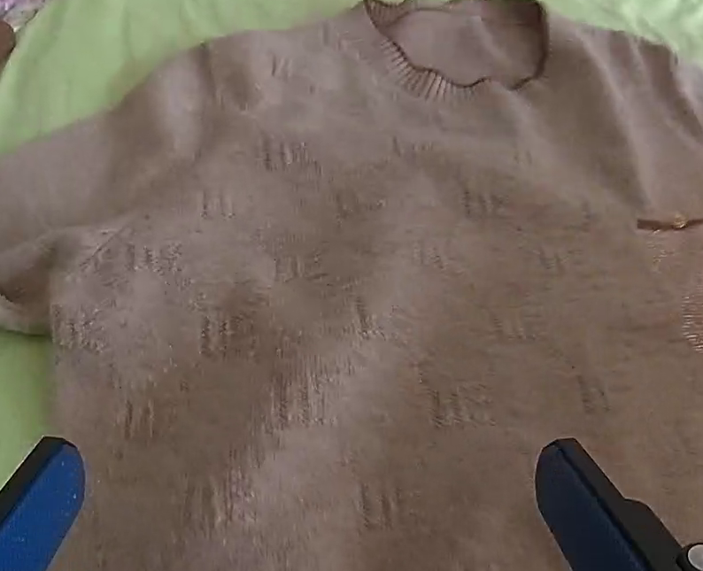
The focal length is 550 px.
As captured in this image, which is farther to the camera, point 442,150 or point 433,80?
point 433,80

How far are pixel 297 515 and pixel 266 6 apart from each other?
360 millimetres

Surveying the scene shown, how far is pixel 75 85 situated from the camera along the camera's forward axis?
332mm

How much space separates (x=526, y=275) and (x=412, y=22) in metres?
0.20

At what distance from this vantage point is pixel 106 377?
0.673ft

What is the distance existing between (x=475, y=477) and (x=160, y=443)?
0.390 ft

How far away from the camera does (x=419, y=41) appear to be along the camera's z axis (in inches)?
13.50

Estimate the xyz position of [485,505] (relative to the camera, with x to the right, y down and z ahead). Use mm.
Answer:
(51, 81, 186)

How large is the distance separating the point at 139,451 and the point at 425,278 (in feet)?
0.46

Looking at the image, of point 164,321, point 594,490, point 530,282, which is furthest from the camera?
point 530,282

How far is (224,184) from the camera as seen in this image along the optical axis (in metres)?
0.27

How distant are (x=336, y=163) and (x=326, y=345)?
0.363ft

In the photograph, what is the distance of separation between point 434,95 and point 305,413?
224 millimetres

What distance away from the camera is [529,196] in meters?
0.28

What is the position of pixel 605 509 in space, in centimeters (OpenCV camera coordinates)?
(4.4, 3.8, 8.1)

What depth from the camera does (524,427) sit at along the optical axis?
0.679 feet

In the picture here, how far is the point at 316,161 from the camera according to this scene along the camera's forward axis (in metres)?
0.28

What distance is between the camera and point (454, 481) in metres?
0.19

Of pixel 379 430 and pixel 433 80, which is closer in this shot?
pixel 379 430

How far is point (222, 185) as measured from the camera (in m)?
0.27

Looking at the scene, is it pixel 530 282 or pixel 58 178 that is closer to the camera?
pixel 530 282

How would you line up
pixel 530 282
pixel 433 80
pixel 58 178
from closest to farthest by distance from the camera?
pixel 530 282 < pixel 58 178 < pixel 433 80

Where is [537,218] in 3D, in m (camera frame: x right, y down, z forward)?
(0.097, -0.034, 0.271)
